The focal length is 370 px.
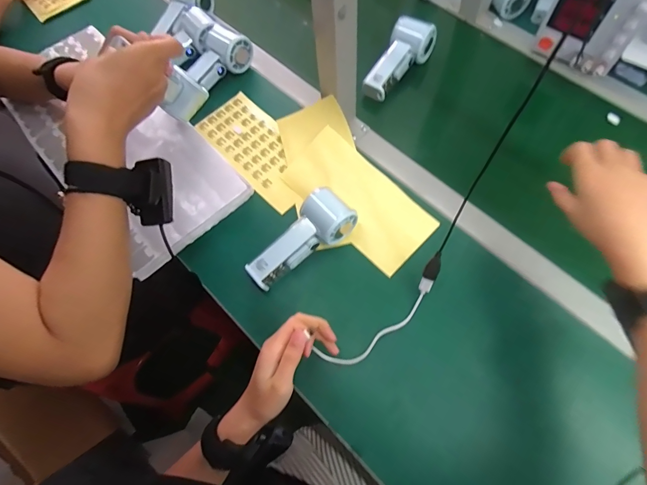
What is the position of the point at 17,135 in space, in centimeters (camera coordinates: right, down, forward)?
(-41.0, -14.4, 51.2)

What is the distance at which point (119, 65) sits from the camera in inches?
13.75

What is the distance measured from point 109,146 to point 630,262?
47.9 cm

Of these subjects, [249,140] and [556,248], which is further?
[556,248]

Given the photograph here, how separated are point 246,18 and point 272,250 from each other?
0.77 m

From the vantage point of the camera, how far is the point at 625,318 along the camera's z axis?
0.30 m

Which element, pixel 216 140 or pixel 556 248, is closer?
pixel 216 140

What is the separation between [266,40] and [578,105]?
77.2cm

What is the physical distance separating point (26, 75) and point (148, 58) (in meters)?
0.42

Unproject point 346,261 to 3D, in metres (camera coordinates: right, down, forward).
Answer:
(0.031, 0.026, 0.488)

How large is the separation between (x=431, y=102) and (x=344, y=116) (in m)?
0.43

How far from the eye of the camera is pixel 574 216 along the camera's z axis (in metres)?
0.34

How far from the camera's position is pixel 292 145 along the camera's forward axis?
55.5 cm

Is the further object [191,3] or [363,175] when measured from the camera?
[191,3]

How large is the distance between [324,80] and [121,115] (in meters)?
0.26

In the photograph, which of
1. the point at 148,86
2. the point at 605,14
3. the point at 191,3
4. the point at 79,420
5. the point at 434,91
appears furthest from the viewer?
the point at 79,420

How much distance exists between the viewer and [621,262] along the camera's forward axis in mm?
303

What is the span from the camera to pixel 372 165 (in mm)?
538

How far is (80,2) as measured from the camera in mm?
764

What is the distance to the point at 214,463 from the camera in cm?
38.8

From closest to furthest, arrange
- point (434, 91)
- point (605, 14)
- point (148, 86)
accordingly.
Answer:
point (148, 86) → point (605, 14) → point (434, 91)

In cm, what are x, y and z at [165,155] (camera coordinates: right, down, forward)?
(-23.4, -12.9, 55.7)

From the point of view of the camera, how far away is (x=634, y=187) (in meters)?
0.32
